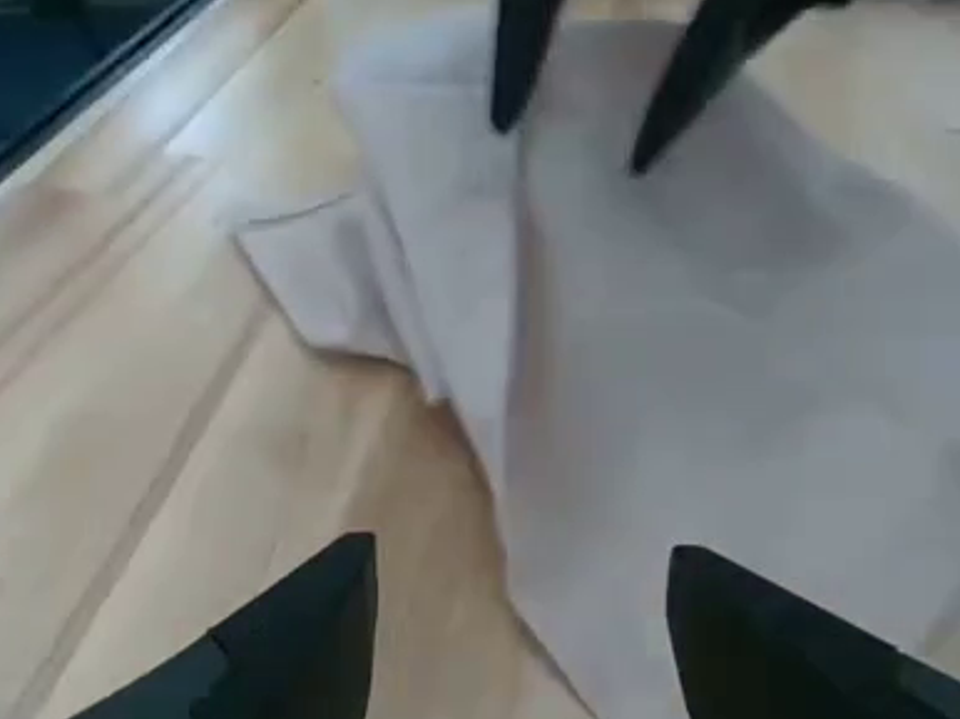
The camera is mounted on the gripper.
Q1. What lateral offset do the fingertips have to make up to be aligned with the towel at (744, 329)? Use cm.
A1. 7.9cm right

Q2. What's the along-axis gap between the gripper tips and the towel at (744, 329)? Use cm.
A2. about 14.4cm

